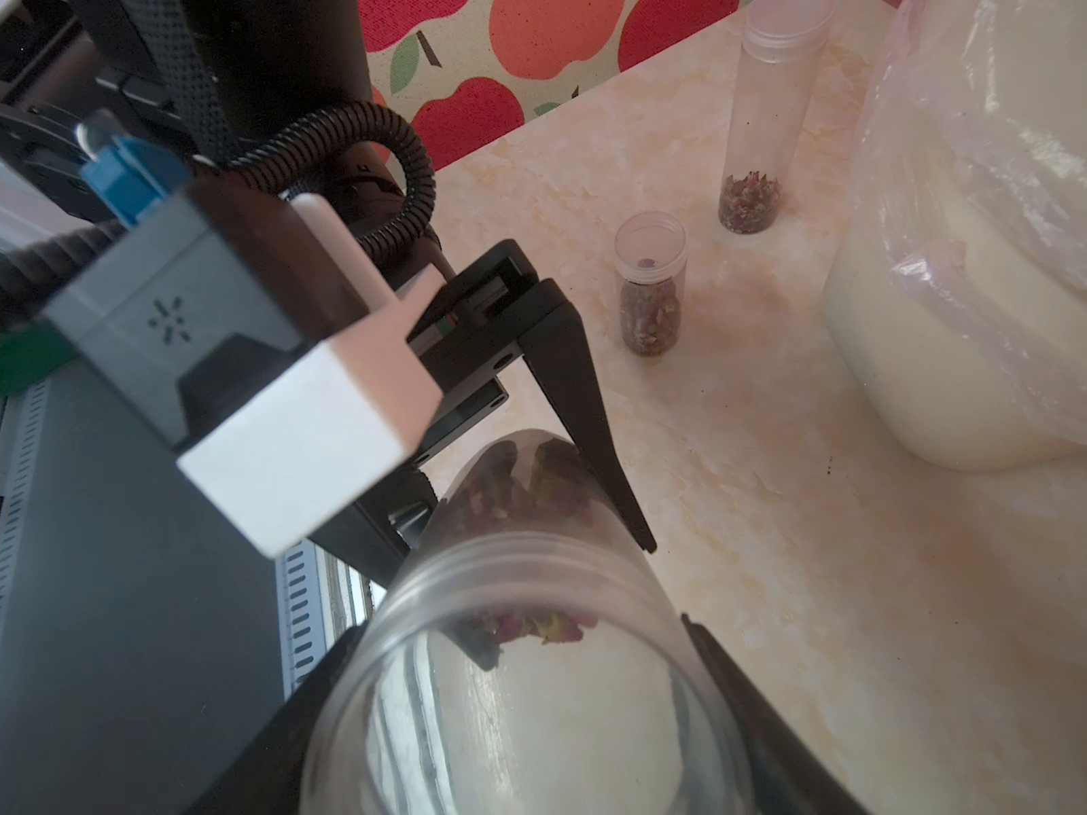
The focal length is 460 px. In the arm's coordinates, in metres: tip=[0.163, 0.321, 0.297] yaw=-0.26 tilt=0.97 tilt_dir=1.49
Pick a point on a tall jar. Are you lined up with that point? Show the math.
Tall jar: pixel (785, 32)
Spot straight below the gripper: (614, 651)
Error right in the image: about 0.154 m
Error up in the image: about 0.342 m
Image right, in the arm's axes = (cos(yaw), sin(yaw)) = (cos(-0.26), sin(-0.26)) = (0.966, -0.257)
Image up, in the arm's axes = (-sin(yaw), cos(yaw)) = (0.257, 0.966)
Move = error right * image right + error up * image up = 0.154 * (0.966, -0.257) + 0.342 * (0.257, 0.966) = (0.237, 0.291) m
Goal = tip + move = (0.163, 0.321) + (0.237, 0.291) = (0.400, 0.612) m
Distance to move = sqrt(0.237^2 + 0.291^2) = 0.375 m
Lined up (within 0.02 m)? 0.375 >= 0.02, so no
